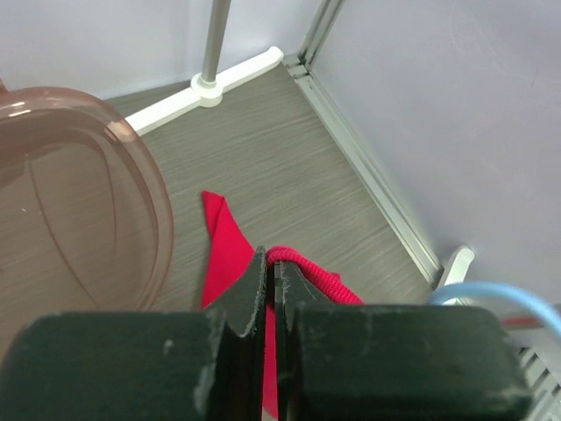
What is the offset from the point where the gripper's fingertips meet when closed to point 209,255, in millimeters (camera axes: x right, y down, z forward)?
(-102, 46, 359)

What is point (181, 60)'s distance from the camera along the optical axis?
594mm

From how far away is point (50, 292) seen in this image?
43.2 centimetres

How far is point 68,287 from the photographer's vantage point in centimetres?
43.9

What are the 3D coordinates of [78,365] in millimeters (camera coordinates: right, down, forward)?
(-18, 14, 31)

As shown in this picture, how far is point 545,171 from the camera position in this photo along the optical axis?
1.587 ft

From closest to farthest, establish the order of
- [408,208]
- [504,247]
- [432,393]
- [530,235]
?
[432,393] < [530,235] < [504,247] < [408,208]

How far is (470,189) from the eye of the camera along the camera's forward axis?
0.590m

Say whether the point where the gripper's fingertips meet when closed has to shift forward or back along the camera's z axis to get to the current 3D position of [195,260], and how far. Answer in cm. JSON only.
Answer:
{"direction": "forward", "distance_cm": 35.3}

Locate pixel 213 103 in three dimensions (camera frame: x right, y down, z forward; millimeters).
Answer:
(-121, -193, 612)

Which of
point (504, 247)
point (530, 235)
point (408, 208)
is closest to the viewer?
point (530, 235)

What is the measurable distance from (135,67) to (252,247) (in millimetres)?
347

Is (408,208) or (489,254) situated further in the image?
(408,208)

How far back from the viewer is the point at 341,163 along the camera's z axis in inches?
25.83

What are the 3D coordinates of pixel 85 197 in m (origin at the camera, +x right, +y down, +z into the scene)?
(-0.274, -0.020, 0.478)

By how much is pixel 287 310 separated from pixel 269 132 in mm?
581

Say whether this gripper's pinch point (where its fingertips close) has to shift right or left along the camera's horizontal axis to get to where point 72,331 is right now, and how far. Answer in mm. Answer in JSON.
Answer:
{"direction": "left", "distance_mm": 17}

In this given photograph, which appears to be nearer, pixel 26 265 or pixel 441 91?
pixel 26 265

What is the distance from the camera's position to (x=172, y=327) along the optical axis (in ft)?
0.108

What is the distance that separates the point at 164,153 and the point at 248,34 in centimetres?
27.5

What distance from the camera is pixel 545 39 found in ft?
1.399

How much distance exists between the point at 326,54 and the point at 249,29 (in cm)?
19.6

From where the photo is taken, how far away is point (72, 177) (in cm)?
48.2

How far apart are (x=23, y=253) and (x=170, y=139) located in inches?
10.35

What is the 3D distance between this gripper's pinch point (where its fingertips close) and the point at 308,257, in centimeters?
41.3

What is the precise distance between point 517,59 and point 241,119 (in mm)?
427

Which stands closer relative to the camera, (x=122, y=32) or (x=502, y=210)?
(x=122, y=32)
